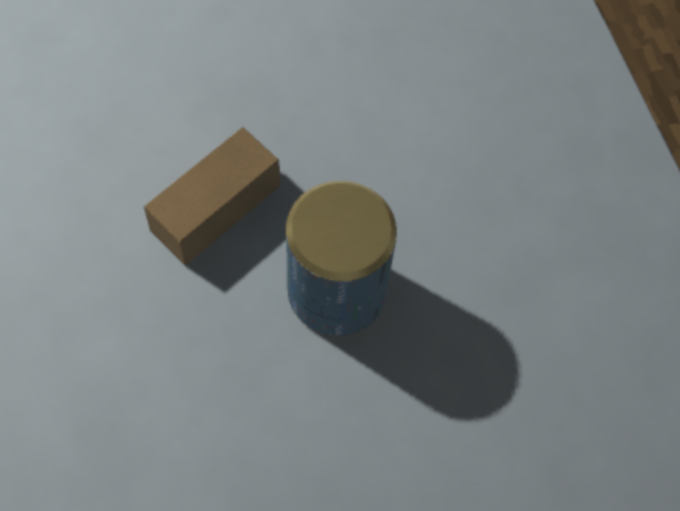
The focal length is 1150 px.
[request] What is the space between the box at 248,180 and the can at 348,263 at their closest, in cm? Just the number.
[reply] 5.7
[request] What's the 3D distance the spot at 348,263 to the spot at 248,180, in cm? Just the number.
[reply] 13.7
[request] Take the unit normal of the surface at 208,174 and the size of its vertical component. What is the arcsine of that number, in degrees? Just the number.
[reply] 90
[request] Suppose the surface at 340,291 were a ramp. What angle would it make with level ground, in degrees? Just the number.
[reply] 90
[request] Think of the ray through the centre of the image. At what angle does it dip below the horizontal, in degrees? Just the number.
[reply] 65
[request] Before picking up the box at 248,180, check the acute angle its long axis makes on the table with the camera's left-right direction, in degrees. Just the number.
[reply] 45
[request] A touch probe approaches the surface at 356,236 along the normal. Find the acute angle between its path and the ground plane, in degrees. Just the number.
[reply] 90
